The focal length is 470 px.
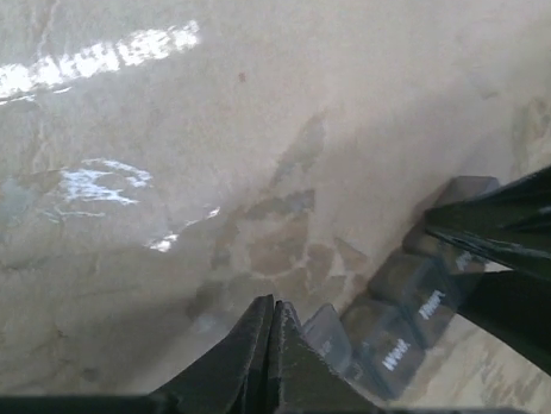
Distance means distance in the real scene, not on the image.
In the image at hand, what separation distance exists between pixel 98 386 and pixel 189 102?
0.09 meters

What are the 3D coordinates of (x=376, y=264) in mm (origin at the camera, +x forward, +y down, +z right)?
(212, 27, 47)

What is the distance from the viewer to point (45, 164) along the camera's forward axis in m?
0.13

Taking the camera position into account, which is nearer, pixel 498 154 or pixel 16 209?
pixel 16 209

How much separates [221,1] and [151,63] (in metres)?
0.03

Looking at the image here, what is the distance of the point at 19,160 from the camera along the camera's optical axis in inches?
4.89

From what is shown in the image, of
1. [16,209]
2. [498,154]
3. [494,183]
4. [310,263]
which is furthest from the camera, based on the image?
[498,154]

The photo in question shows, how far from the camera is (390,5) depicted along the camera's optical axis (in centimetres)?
19.6

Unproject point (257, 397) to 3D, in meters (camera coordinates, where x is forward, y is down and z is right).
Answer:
(0.078, 0.033, -0.003)

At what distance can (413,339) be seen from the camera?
0.20 m

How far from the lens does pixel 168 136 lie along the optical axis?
14.7cm

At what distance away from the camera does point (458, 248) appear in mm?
208

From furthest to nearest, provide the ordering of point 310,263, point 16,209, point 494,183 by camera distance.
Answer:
point 494,183 > point 310,263 > point 16,209

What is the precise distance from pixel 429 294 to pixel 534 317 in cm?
4.9

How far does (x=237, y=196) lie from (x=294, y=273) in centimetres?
4.1

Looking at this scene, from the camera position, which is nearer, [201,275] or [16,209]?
[16,209]

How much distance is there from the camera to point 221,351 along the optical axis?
0.318 feet

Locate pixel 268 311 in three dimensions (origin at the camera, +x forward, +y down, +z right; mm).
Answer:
(128, 29, -2)

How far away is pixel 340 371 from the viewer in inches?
7.02

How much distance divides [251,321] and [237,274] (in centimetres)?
5.1

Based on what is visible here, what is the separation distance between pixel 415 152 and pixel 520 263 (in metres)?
0.07

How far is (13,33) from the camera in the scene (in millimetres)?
121

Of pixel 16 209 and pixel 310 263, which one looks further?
pixel 310 263
